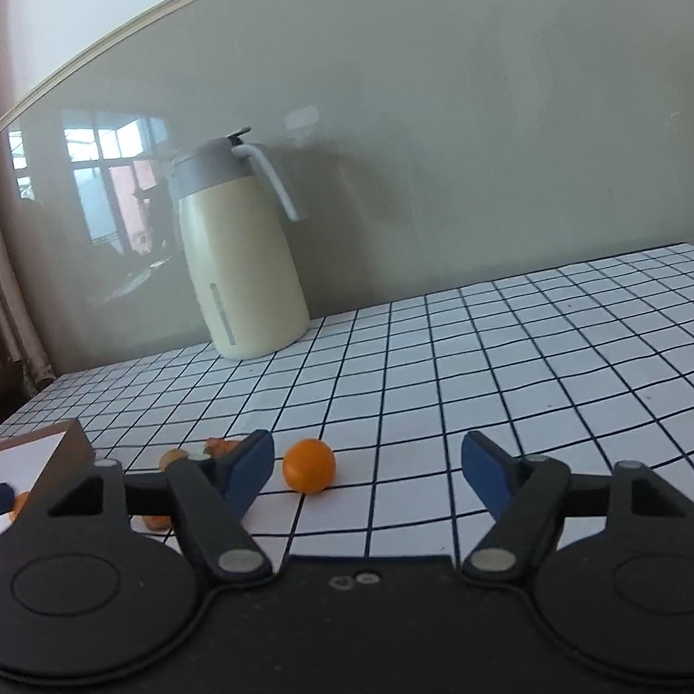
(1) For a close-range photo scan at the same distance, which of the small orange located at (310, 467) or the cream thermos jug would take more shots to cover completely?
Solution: the cream thermos jug
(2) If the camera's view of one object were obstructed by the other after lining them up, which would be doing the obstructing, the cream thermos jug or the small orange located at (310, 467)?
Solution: the small orange
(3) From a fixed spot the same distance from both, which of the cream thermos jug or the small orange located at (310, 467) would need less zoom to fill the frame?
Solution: the cream thermos jug
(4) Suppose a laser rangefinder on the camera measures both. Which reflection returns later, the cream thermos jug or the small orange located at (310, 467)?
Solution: the cream thermos jug
